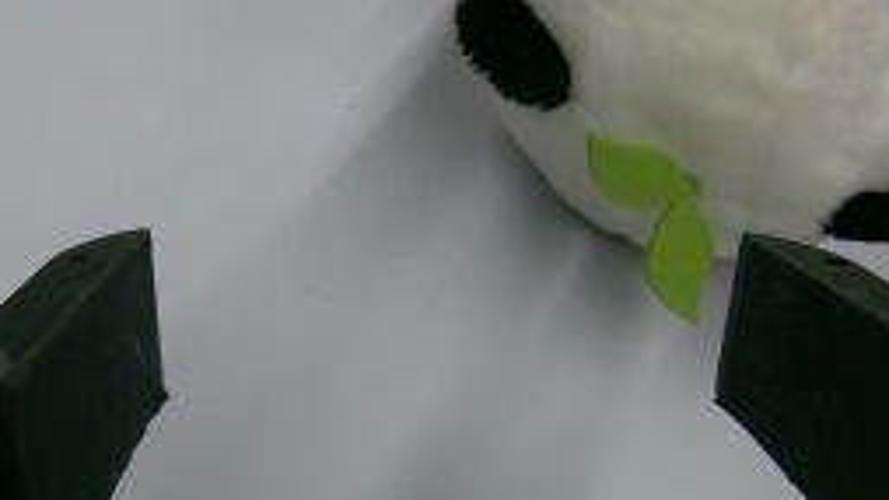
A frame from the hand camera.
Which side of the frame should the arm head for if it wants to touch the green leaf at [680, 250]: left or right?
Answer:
right
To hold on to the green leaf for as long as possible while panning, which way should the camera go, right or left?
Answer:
right
